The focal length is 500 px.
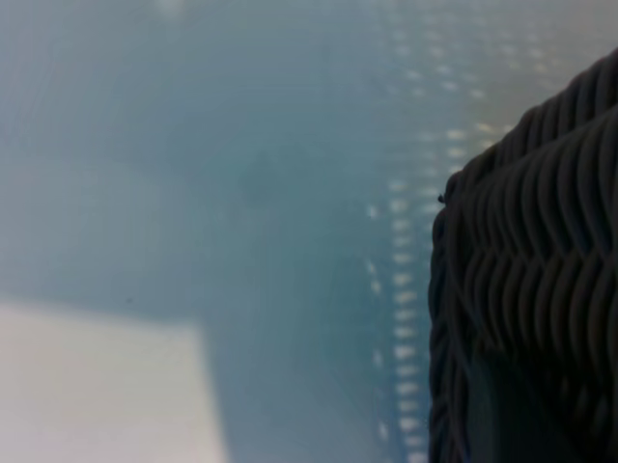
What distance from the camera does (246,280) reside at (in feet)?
0.517

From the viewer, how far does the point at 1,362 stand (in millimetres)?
138

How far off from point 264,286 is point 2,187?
7.9 centimetres

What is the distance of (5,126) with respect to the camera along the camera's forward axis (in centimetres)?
14.1

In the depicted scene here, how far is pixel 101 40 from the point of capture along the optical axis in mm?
150

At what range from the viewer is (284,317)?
0.527 feet

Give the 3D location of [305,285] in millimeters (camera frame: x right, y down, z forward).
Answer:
(-3, 22, 163)

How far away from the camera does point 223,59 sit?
0.160 m

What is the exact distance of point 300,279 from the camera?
163 millimetres

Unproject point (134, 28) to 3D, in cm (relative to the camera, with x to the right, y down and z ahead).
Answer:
(-5.5, -5.8, 15.3)

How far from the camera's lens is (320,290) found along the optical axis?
0.164 m

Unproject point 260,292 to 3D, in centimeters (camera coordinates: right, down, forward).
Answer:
(-1.7, 2.4, 15.9)

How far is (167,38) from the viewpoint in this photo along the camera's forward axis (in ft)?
0.510

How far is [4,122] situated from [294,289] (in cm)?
9.7
